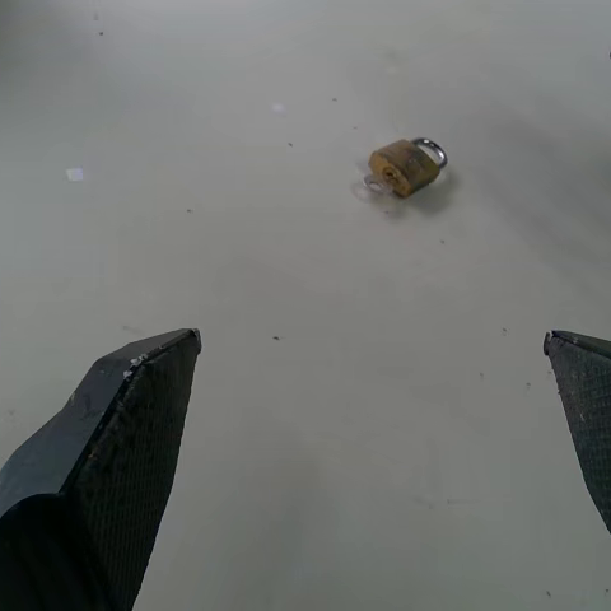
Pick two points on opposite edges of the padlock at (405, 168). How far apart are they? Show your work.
Physical size ≈ 2.4 cm
Opposite edges: (392, 144), (418, 190)
Size in the image = √((418 - 392)² + (190 - 144)²) = 53 px
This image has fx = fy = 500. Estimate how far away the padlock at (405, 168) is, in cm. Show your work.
Depth = focal length · physical size / size in the image = 500 · 2.4 / 53 = 22.6 cm
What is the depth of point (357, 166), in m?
0.217
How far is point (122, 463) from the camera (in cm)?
6.6
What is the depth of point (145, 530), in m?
0.073
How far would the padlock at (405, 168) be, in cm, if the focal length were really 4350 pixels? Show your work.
Depth = focal length · physical size / size in the image = 4350 · 2.4 / 53 = 197.0 cm
